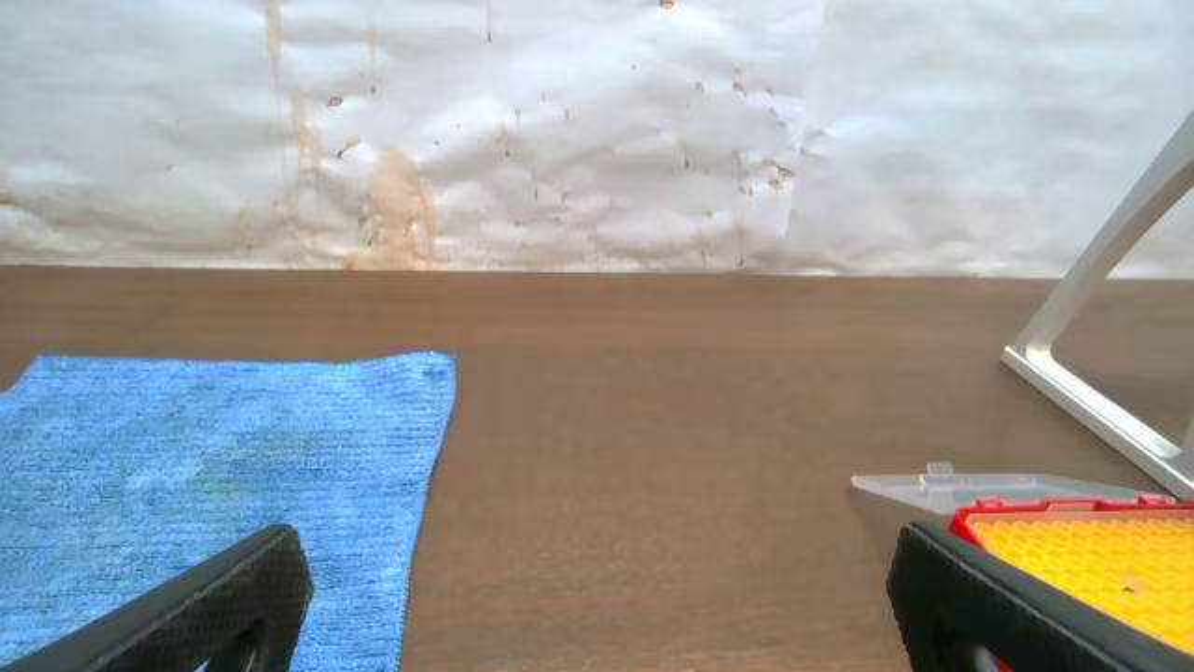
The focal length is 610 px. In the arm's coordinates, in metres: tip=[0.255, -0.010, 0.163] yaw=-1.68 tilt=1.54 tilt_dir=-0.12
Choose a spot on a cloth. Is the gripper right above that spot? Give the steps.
Cloth: pixel (168, 454)
Going straight down, the gripper lands: below the image
Gap right in the image ≈ -0.242 m
Gap up in the image ≈ 0.190 m
Image right, in the arm's axes = (cos(yaw), sin(yaw)) = (cos(-1.68), sin(-1.68)) = (-0.109, -0.994)
Image up, in the arm's axes = (-sin(yaw), cos(yaw)) = (0.994, -0.109)
Move = gap right * image right + gap up * image up = -0.242 * (-0.109, -0.994) + 0.190 * (0.994, -0.109) = (0.215, 0.220) m
Target = tip + move = (0.255, -0.010) + (0.215, 0.220) = (0.470, 0.210) m
Distance to move = sqrt(0.215^2 + 0.220^2) = 0.308 m
Lined up (within 0.02 m)? 0.308 >= 0.02, so no
